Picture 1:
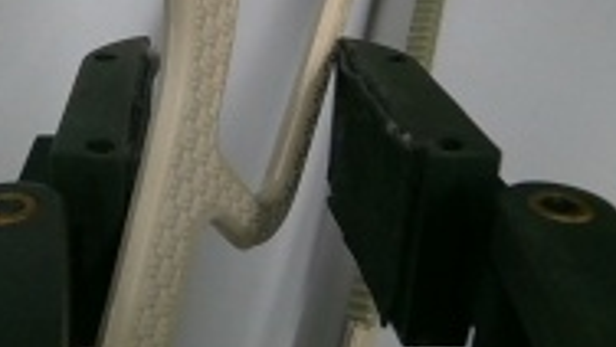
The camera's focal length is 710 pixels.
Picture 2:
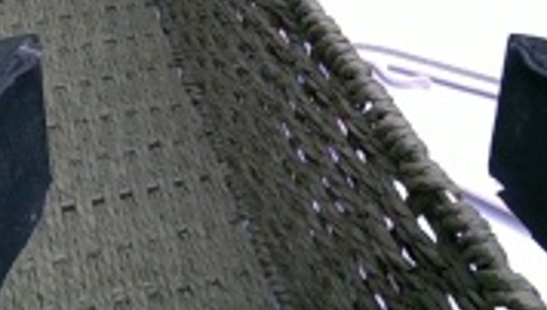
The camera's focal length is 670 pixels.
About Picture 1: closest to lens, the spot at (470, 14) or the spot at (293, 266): spot at (293, 266)
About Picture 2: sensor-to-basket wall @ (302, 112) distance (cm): 20.1
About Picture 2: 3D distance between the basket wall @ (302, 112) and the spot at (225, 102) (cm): 7.7
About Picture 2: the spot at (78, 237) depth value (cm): 25.9
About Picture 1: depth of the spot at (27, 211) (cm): 7.0
